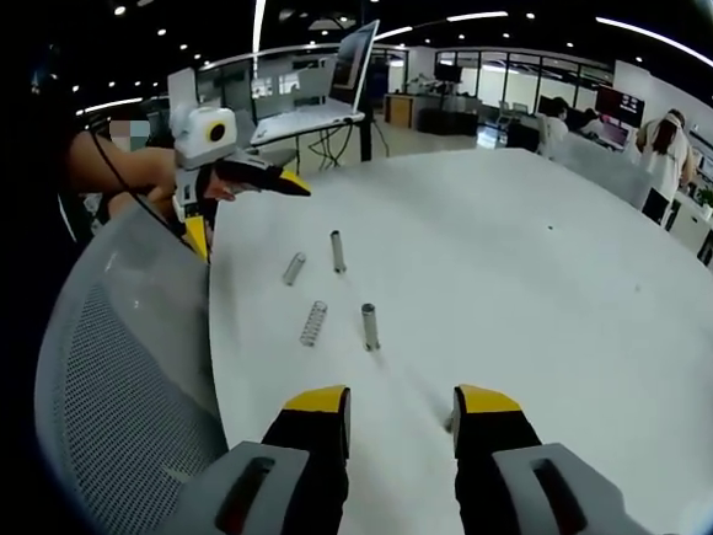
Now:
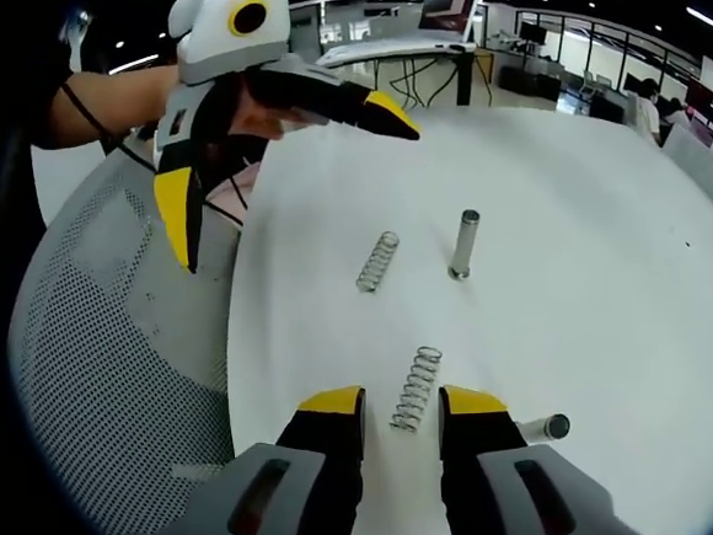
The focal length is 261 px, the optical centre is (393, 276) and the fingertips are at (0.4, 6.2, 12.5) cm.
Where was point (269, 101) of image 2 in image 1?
[227, 178]
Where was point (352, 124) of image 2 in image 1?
[274, 195]
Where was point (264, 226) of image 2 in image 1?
[226, 261]
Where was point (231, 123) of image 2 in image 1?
[206, 191]
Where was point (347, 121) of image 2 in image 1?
[271, 189]
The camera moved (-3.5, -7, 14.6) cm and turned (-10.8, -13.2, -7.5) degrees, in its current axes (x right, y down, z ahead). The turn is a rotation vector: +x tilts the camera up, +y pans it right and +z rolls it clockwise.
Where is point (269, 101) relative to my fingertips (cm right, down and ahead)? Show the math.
Match in image 1: (227, 178)
Lens distortion: too large to triangulate
Depth by eye ≈ 15.0 cm
Right of the camera ≈ -9.5 cm
Down from the camera ≈ -13.4 cm
Offset = (right, down, depth) - fingertips = (-9.5, -13.4, 15.0) - (0.4, 6.2, 12.5) = (-9.9, -19.6, 2.5) cm
Between the fingers? no
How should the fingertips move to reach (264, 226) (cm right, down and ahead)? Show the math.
Match in image 1: (226, 261)
Lens distortion: too large to triangulate
Depth by eye ≈ 24.5 cm
Right of the camera ≈ -13.3 cm
Down from the camera ≈ -5.2 cm
Offset = (right, down, depth) - fingertips = (-13.3, -5.2, 24.5) - (0.4, 6.2, 12.5) = (-13.7, -11.4, 12.0) cm
Between the fingers? no
